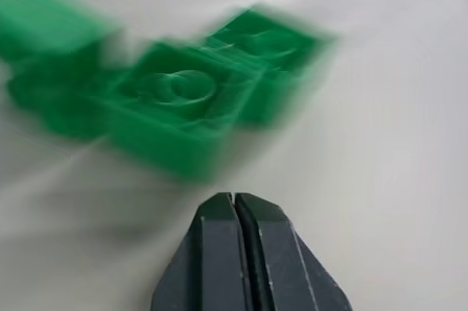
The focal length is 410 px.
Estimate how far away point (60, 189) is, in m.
0.12
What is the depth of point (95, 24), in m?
0.12
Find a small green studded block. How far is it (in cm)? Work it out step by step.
Position in the image: (178, 103)
Endpoints: (148, 161), (202, 50)
Size in the image = √((202 - 148)² + (161 - 50)²) = 123 px
Real size ≈ 3.4 cm
Distance from the camera = focal length · real size / size in the image = 410 · 3.4 / 123 = 11.3 cm
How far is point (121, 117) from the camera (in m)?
0.10
